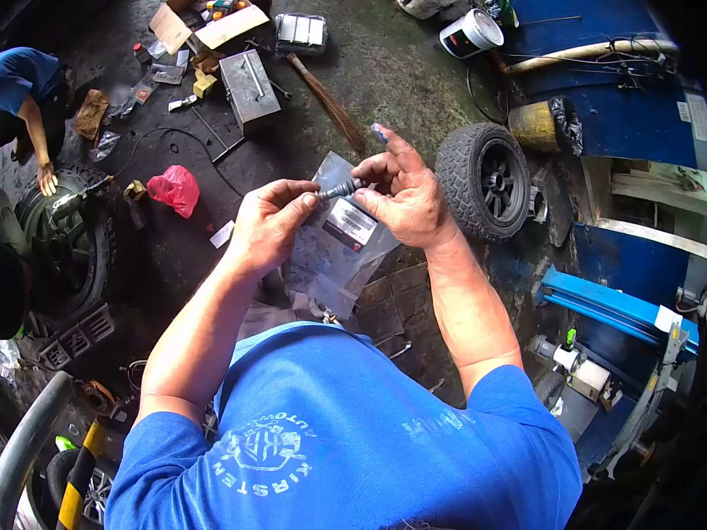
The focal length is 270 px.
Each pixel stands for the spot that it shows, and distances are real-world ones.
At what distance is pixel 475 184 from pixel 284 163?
1003 mm

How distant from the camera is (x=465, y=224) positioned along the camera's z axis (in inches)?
57.85

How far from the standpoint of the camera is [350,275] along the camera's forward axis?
0.38 meters

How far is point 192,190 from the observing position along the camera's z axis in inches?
37.24

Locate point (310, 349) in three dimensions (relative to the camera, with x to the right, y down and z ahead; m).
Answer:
(-0.053, 0.108, 0.331)

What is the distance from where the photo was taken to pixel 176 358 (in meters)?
0.24

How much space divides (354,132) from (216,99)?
2.316ft

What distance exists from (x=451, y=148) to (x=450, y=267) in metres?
1.35

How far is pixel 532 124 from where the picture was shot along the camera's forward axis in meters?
1.55

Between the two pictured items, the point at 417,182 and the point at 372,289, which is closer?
the point at 417,182

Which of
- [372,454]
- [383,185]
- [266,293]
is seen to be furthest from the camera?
[266,293]

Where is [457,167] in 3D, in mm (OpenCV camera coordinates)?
(566, -528, 1331)

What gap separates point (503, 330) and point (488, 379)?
7.1 cm

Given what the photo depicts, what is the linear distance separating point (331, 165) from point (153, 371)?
0.33 m

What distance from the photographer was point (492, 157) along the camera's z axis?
4.707 feet

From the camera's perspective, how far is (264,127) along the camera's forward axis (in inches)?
43.11

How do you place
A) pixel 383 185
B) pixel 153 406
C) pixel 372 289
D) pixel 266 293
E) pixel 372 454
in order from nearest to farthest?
pixel 372 454 → pixel 153 406 → pixel 383 185 → pixel 266 293 → pixel 372 289

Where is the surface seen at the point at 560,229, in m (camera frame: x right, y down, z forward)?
(2.086, -0.381, 2.128)

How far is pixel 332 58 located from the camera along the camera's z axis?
115.0 centimetres

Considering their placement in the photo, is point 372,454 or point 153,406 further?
point 153,406

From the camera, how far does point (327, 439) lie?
0.635 ft

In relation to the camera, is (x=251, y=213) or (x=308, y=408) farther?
(x=251, y=213)

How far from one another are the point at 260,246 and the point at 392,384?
200 millimetres
